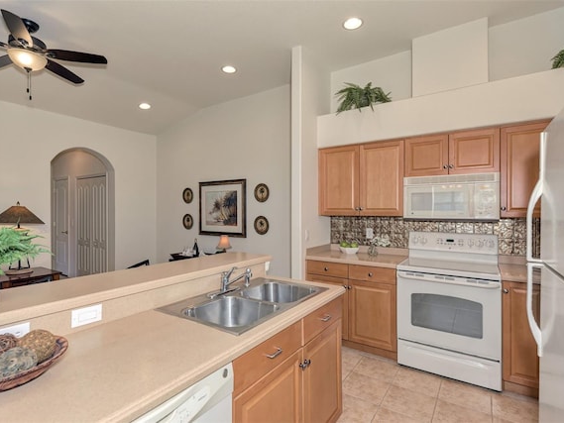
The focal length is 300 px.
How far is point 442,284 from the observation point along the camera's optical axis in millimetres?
2547

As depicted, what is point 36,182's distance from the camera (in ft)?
14.1

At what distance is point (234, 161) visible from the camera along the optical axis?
4.60m

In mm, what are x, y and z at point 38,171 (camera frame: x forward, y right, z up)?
(4310, -3529, 574)

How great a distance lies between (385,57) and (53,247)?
24.2 feet

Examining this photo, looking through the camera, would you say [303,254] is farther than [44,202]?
No

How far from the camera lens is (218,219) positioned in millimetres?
4772

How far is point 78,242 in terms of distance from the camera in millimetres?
6095

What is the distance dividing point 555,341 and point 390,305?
148cm

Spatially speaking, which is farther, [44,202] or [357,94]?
[44,202]

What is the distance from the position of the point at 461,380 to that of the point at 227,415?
2274 mm

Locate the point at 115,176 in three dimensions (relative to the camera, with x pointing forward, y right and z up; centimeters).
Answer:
(515, -288, 60)

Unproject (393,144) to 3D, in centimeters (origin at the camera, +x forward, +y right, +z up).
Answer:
(311, 116, 70)

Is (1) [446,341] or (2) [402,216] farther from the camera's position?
(2) [402,216]

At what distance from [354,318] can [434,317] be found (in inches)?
29.5

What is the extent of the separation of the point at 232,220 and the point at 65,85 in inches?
111

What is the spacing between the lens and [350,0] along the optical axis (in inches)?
96.5

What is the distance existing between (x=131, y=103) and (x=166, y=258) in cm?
272

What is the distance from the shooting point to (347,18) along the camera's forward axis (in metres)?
2.69

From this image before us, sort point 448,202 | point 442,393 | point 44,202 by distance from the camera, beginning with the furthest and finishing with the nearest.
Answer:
point 44,202
point 448,202
point 442,393

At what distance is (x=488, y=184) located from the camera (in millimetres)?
2663

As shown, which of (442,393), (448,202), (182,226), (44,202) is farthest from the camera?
(182,226)

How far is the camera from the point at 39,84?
380 cm
